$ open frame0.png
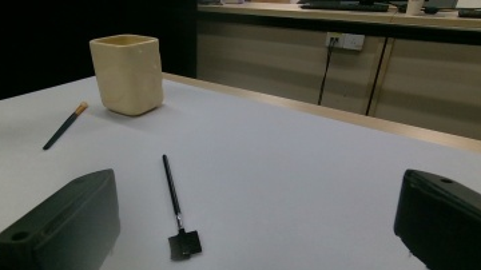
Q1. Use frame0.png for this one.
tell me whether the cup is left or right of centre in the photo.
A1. left

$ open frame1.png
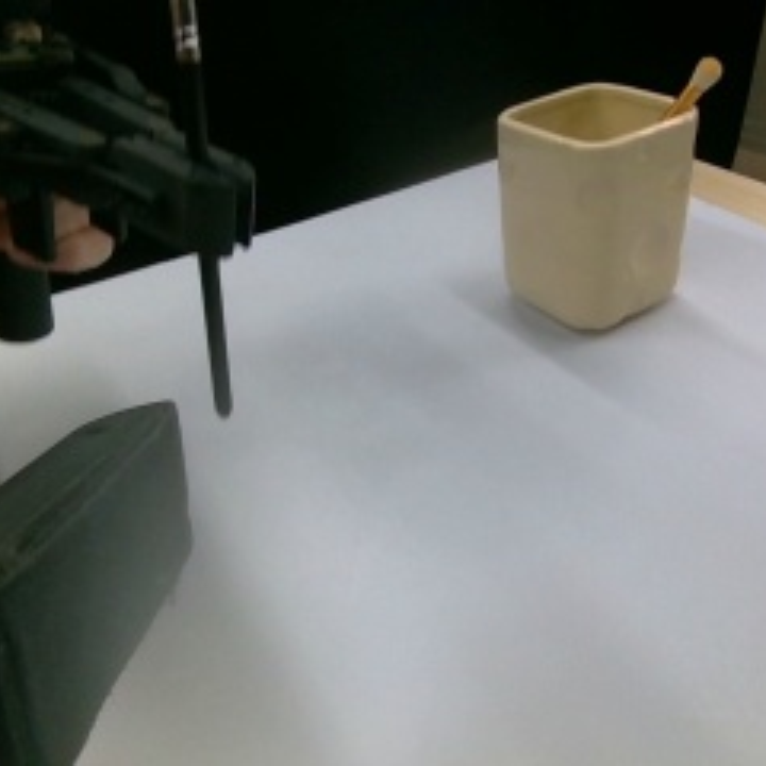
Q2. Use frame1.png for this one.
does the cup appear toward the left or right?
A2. right

